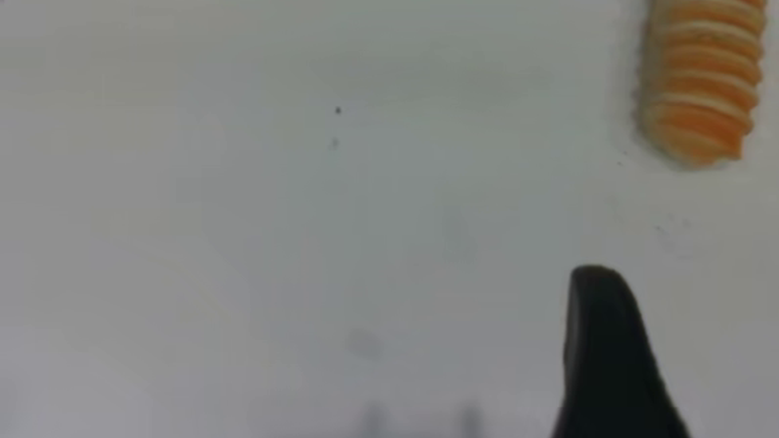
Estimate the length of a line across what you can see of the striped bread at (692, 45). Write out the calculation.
Physical size: about 6.2 cm
Endpoints: (648, 40), (761, 53)
Size in the image = sqrt((761 - 648)^2 + (53 - 40)^2) = 114 px
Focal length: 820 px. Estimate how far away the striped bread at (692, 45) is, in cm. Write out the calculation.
Depth = focal length * physical size / size in the image = 820 * 6.2 / 114 = 44.6 cm
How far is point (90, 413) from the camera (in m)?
0.419
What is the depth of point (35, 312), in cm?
43.6
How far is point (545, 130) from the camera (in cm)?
47.9
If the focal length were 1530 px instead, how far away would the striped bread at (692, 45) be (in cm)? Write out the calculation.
Depth = focal length * physical size / size in the image = 1530 * 6.2 / 114 = 83.2 cm
